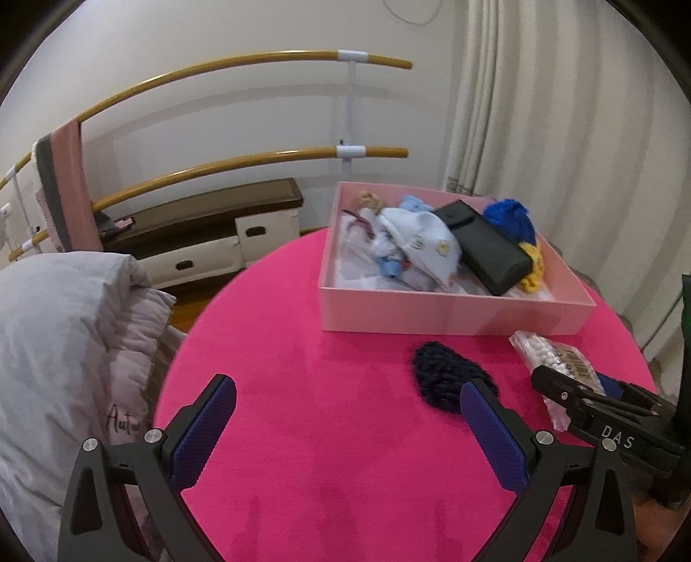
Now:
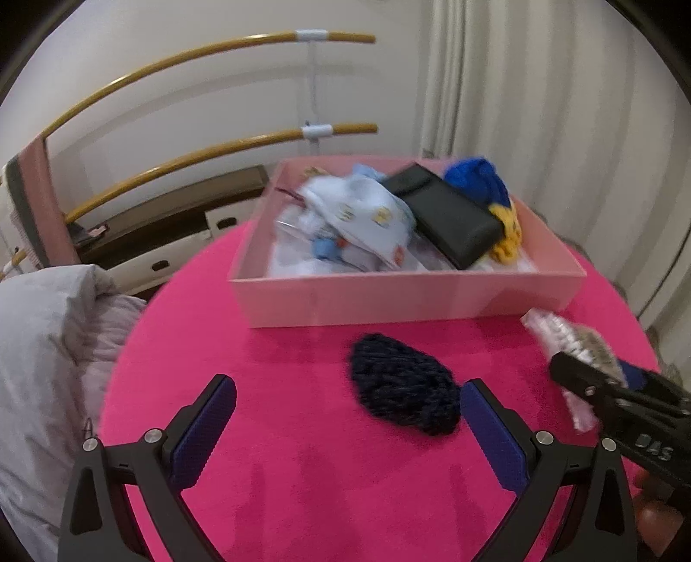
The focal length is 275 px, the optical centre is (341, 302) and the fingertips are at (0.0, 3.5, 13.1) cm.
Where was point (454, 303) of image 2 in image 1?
[492, 322]
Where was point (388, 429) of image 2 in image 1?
[439, 417]
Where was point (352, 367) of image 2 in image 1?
[415, 367]
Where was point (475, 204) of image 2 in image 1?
[509, 241]
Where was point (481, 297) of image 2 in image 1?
[512, 319]
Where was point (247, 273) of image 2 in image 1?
[327, 282]
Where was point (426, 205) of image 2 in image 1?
[470, 239]
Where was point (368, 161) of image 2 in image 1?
[415, 192]
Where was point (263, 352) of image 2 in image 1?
[337, 351]
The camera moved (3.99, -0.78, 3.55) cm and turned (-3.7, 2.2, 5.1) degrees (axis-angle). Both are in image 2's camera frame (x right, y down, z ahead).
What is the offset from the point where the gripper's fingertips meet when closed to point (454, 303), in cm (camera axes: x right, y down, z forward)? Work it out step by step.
Same point in image 1: (492, 322)
Lens distortion: too large to triangulate
Depth by eye: about 17.8 cm
Right of the camera: about 7.8 cm
Down from the camera: about 0.1 cm
Offset = (right, down, depth) - fingertips = (7.8, 0.1, 17.8) - (0.0, 3.5, 13.1) = (7.8, -3.4, 4.7) cm
Is that point where the fingertips would close? no
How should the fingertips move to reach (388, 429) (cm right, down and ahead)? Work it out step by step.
Same point in image 1: (439, 417)
Lens distortion: too large to triangulate
Depth by eye: about 13.7 cm
Right of the camera: about 2.5 cm
Down from the camera: about 6.9 cm
Offset = (right, down, depth) - fingertips = (2.5, 6.9, 13.7) - (0.0, 3.5, 13.1) = (2.5, 3.4, 0.6) cm
Is that point where the fingertips would close? no
